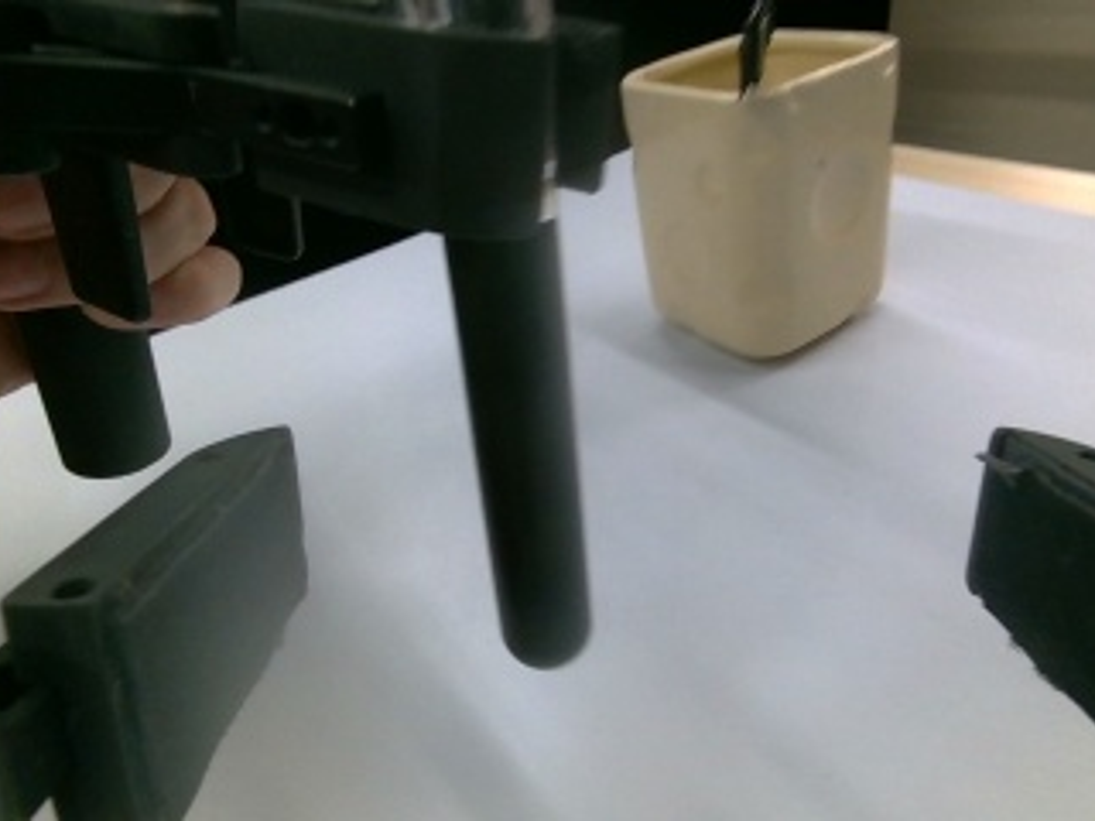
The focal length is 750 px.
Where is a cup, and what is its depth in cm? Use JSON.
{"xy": [761, 165], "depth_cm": 25.2}
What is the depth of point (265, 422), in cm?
34.2
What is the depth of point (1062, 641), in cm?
7.9
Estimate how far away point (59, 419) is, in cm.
16.4
